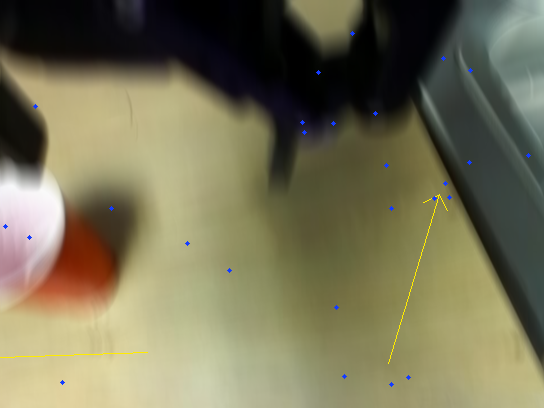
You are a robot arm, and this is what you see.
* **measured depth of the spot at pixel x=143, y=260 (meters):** 0.388
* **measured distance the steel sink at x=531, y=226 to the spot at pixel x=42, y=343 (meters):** 0.438
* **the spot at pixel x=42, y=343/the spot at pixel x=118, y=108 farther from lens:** spot at pixel x=118, y=108
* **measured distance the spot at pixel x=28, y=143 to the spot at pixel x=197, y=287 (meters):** 0.249
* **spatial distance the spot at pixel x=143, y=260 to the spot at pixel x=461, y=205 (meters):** 0.292
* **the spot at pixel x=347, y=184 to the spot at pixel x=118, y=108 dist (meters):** 0.273
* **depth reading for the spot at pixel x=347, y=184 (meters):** 0.396
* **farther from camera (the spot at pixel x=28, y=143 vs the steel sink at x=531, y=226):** steel sink at x=531, y=226
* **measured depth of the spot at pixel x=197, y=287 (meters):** 0.372
